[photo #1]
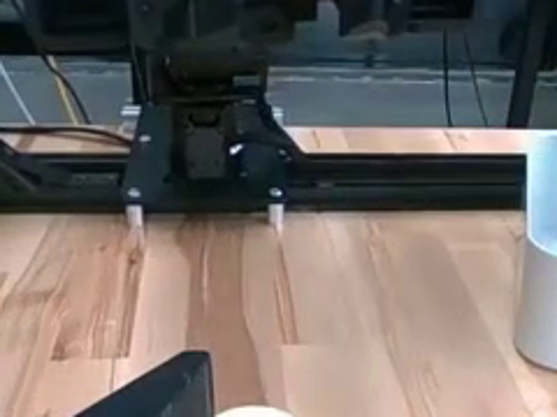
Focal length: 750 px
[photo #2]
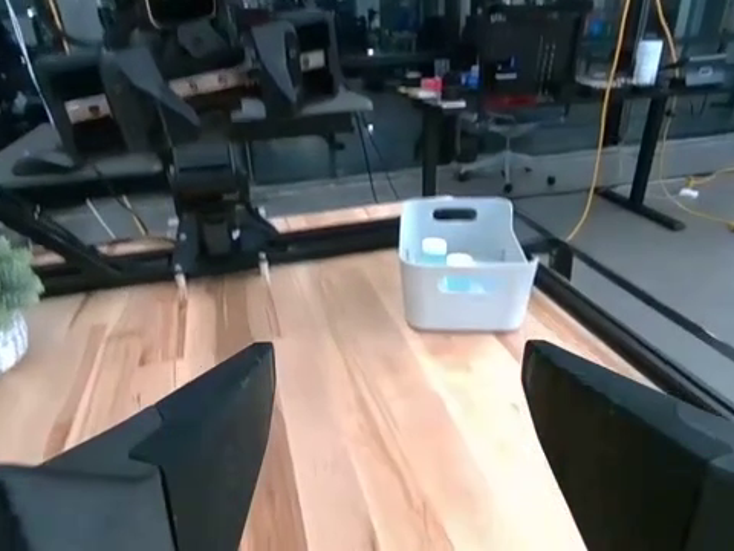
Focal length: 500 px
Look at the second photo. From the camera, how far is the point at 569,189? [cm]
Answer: 355.4
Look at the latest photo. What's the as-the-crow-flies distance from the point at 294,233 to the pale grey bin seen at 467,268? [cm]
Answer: 32.1
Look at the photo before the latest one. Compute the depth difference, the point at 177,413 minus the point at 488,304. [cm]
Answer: -40.8
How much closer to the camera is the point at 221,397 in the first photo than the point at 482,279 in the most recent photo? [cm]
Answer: 7.5
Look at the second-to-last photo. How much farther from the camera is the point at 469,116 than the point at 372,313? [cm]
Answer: 274.8
